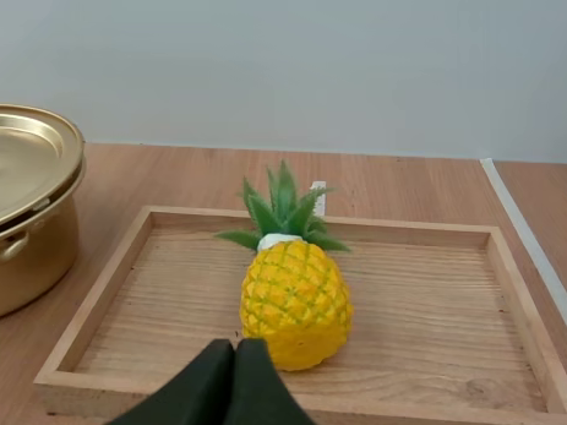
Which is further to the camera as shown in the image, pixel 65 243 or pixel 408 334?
pixel 65 243

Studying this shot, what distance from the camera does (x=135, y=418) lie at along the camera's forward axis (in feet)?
0.24

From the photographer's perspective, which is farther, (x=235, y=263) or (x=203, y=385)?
(x=235, y=263)

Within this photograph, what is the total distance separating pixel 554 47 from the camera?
0.41 metres

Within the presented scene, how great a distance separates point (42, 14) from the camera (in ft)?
1.42

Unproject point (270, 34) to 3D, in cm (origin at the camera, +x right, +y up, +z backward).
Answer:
(-1.2, 15.7, -42.6)

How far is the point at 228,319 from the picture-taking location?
0.929 feet

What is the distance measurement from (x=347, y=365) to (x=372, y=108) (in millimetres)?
276

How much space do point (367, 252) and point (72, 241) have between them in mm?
206

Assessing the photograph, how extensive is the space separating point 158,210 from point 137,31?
0.18 m

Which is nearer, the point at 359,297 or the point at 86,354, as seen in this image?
the point at 86,354

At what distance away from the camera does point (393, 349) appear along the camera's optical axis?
0.26 metres

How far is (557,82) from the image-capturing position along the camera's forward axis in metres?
0.42

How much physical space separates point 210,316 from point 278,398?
0.21m

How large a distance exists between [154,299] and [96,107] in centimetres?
26.7

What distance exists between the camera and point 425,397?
23.8 cm

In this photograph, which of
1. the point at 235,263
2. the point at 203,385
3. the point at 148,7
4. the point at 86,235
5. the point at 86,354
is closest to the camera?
the point at 203,385

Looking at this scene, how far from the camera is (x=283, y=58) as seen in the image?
437 millimetres

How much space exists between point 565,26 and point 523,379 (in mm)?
309

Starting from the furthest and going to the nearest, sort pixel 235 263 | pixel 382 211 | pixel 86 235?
pixel 382 211 → pixel 86 235 → pixel 235 263

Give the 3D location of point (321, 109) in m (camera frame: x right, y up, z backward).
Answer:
(0.037, 0.099, -0.461)

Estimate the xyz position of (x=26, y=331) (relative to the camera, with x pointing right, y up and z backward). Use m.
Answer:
(-0.157, -0.072, -0.287)

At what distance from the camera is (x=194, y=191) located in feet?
1.39
